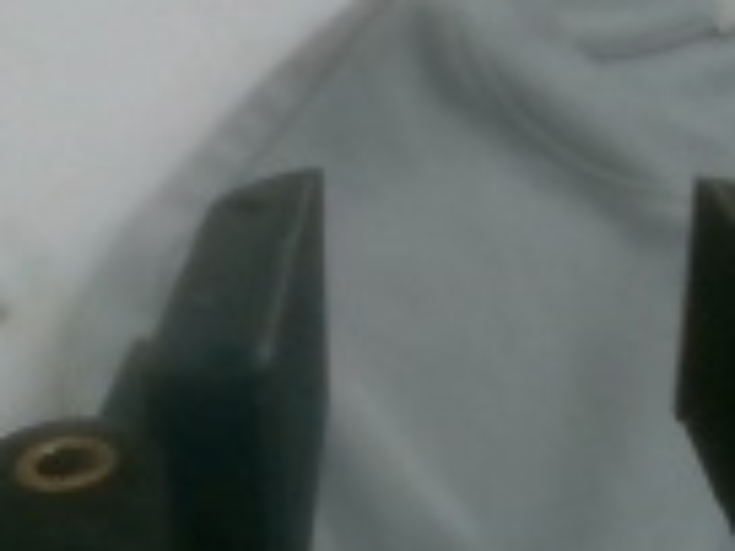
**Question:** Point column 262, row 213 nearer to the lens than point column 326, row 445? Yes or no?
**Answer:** Yes

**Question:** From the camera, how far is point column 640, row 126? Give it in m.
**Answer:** 0.218

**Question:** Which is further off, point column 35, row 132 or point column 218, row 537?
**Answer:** point column 35, row 132

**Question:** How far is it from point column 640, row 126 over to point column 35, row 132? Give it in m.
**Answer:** 0.109

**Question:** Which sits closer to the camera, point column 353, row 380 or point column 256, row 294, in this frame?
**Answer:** point column 256, row 294

